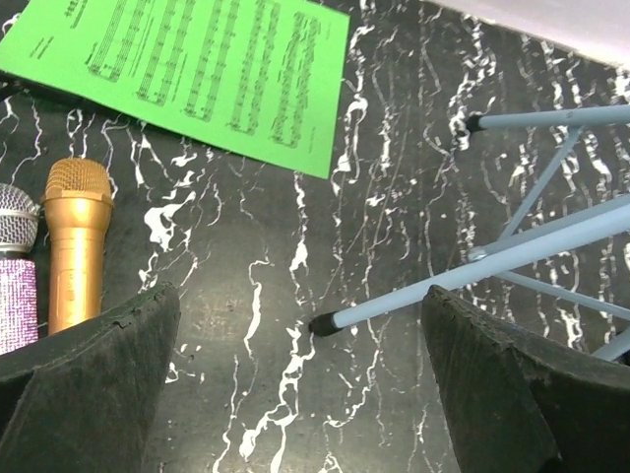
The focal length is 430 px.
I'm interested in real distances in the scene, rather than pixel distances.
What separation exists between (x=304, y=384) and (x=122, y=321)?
284 mm

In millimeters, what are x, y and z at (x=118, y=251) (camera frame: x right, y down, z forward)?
(-160, 12, 343)

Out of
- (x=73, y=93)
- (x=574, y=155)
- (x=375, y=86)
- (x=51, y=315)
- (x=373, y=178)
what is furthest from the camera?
(x=574, y=155)

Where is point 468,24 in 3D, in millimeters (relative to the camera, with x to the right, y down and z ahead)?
(198, -274, 553)

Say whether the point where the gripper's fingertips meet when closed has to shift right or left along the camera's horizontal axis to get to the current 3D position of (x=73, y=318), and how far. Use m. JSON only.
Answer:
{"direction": "left", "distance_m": 0.164}

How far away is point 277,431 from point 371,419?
86mm

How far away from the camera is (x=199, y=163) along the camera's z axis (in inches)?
15.18

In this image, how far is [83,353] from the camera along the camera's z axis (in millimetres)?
83

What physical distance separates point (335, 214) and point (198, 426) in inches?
8.70

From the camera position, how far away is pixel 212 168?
388 mm

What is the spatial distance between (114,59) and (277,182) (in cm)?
18.4

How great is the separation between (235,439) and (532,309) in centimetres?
33.5

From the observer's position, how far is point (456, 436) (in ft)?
0.379

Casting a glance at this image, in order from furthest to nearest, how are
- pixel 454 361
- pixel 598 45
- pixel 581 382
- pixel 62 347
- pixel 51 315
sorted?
1. pixel 598 45
2. pixel 51 315
3. pixel 454 361
4. pixel 62 347
5. pixel 581 382

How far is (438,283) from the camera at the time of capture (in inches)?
11.25

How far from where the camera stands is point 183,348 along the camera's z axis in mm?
340

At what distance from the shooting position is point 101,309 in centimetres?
32.7

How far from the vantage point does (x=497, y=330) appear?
9.8 cm

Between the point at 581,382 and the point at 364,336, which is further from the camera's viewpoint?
the point at 364,336

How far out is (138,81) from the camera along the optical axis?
1.256 ft

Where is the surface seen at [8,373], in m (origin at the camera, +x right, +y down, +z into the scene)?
(-0.051, 0.023, 0.068)

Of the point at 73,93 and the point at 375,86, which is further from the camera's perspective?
the point at 375,86

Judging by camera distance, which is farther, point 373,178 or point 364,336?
point 373,178

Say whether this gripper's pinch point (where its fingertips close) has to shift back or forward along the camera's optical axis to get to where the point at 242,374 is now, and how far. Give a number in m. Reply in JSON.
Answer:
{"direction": "forward", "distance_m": 0.200}

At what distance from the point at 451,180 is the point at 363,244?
13.6cm

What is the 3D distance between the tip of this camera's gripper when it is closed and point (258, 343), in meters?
0.227

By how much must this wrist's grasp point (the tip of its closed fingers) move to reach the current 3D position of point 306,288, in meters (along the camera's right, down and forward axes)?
(-0.002, 0.028, 0.238)
